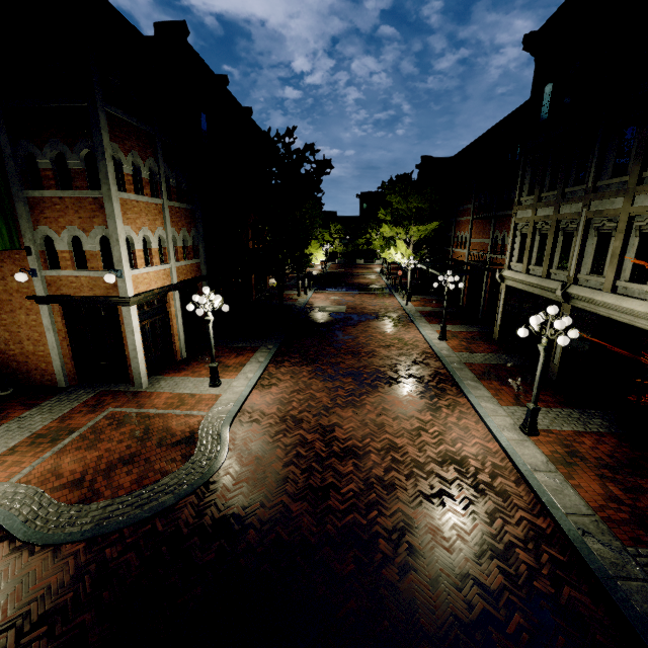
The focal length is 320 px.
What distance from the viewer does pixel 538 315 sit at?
8.75 m

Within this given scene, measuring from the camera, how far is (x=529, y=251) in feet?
47.4

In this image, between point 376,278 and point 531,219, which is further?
point 376,278

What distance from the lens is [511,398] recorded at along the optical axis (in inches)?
442

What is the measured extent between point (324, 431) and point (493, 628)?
5.50m

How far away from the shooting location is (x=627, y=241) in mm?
9484

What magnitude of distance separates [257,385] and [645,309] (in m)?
12.0

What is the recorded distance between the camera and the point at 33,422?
968cm

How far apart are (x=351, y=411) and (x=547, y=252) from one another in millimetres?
10245

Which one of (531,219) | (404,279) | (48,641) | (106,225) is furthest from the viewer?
(404,279)

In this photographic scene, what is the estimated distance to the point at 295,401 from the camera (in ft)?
36.8

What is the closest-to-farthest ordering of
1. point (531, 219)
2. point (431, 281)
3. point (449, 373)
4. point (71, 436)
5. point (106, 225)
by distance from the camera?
point (71, 436) → point (106, 225) → point (449, 373) → point (531, 219) → point (431, 281)

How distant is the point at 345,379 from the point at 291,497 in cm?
624

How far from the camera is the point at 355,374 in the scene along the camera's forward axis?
13.4 metres

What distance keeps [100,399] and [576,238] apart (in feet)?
57.3

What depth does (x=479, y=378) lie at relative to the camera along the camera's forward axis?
12.8m

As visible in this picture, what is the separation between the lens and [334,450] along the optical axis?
8711 mm

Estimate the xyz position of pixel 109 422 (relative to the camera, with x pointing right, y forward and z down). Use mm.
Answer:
(-6429, 9727, 2964)

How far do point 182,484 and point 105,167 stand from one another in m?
9.36

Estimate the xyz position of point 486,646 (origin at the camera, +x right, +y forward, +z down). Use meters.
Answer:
(2.29, 4.57, 4.55)

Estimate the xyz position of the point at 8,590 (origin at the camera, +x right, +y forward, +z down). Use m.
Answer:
(-5.13, 5.27, 4.34)

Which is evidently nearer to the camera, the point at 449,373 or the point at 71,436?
the point at 71,436

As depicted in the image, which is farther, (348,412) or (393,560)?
(348,412)
